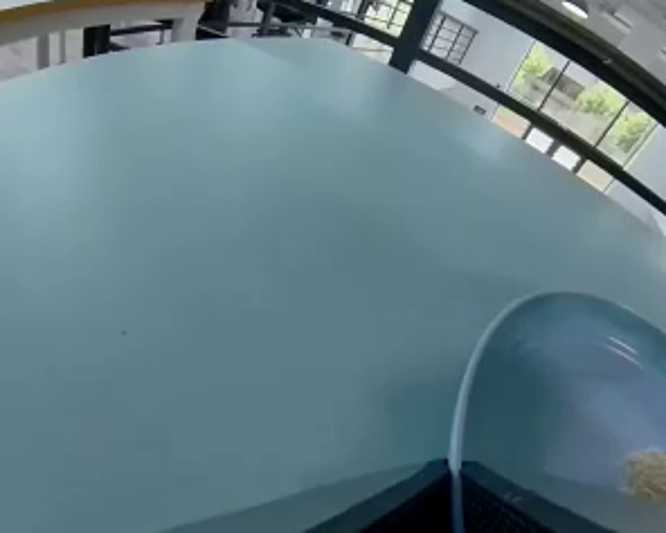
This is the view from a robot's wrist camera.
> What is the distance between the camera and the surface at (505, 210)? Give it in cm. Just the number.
29.2
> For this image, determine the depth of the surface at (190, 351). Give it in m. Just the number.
0.130
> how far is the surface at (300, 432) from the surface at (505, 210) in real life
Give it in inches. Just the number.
10.7
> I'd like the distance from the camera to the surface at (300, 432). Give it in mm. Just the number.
115
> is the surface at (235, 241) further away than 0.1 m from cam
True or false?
True
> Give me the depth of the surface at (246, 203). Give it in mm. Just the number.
202
